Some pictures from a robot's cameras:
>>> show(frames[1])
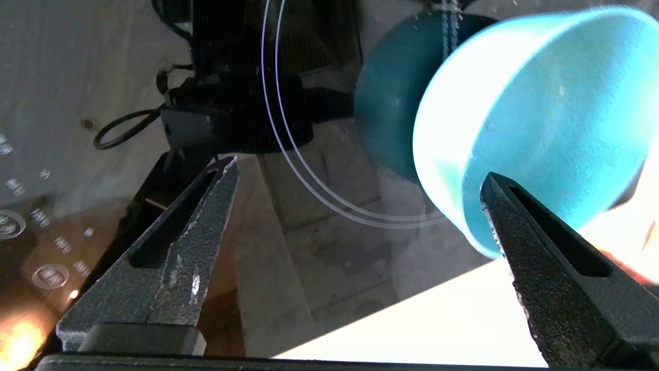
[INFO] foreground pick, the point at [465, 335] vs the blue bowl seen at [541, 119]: blue bowl seen at [541, 119]
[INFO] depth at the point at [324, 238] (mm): 192
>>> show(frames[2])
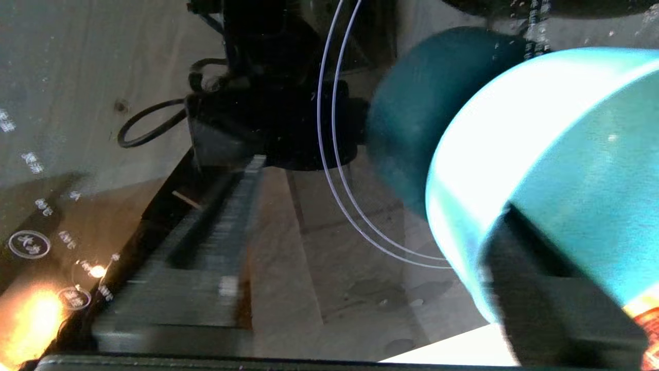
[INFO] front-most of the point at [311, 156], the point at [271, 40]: point at [271, 40]
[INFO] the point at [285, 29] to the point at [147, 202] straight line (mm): 82
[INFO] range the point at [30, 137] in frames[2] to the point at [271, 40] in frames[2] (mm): 84
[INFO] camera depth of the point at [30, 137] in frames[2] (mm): 107
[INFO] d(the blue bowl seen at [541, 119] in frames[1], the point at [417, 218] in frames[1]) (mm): 86
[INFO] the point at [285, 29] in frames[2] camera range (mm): 112
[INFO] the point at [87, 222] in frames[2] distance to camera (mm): 125
